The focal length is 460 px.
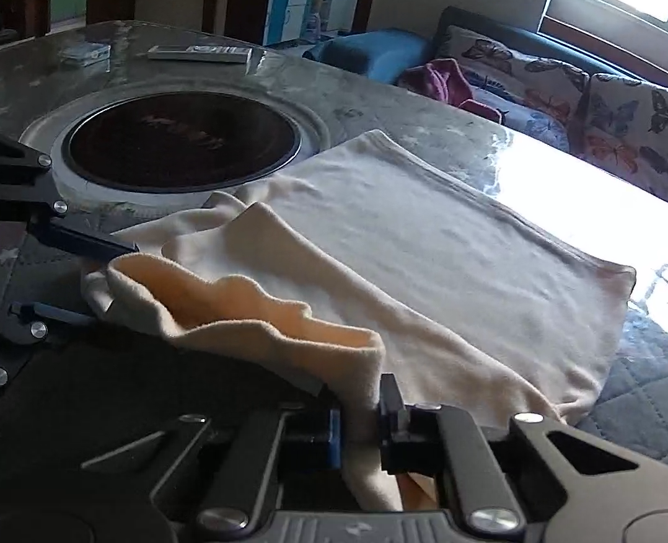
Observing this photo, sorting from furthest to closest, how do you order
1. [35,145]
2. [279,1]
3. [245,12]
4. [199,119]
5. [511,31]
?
[279,1]
[245,12]
[511,31]
[199,119]
[35,145]

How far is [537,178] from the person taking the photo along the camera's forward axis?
19.51 inches

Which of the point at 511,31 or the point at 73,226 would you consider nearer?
the point at 73,226

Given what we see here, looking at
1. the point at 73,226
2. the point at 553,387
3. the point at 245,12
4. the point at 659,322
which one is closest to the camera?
the point at 73,226

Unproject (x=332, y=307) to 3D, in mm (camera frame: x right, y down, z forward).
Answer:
(-1, 20, 253)

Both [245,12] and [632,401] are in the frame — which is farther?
[245,12]

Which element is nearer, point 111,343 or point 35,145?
point 111,343

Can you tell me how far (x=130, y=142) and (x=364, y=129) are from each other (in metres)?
0.255

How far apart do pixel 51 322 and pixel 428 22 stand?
217.8 centimetres

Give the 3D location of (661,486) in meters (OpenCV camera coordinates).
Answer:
(0.051, 0.034, 0.053)

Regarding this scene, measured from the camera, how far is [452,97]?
1562 millimetres

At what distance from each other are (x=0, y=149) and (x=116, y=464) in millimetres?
194

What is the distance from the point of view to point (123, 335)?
0.234m

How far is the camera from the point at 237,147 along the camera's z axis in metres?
0.431

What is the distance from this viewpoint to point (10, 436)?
17.3 centimetres

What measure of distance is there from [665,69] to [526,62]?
1161 mm

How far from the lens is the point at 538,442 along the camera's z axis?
74mm

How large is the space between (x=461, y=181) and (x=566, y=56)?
167.7 centimetres

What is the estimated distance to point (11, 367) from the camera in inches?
5.91

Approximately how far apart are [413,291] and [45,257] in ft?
0.811

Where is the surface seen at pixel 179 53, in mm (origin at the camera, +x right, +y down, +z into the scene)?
(-241, -334, 626)

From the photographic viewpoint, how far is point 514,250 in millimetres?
347

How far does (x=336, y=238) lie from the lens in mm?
316
